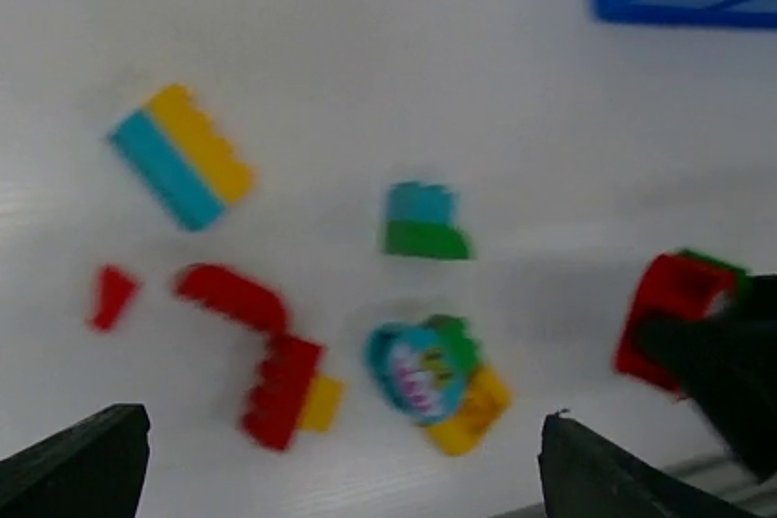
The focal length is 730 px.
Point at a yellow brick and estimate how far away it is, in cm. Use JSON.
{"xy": [172, 108], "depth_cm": 35.2}
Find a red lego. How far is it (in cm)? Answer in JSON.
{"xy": [683, 287], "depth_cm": 32.5}
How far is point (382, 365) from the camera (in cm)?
43.3
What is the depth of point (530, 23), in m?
0.470
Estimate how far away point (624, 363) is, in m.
0.333
